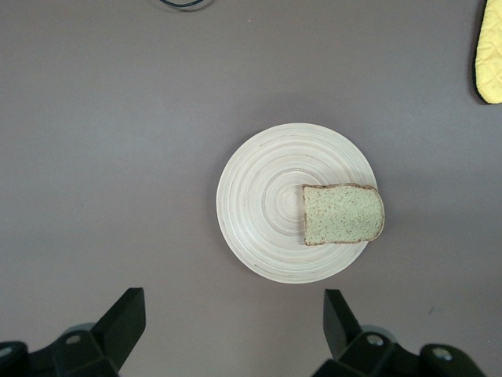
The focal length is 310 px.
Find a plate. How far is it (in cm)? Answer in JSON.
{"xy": [259, 194], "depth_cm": 59.2}
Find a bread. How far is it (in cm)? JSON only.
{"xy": [343, 214], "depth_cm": 55.8}
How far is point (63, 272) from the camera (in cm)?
63.2
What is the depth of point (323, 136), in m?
0.553
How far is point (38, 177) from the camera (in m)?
0.608
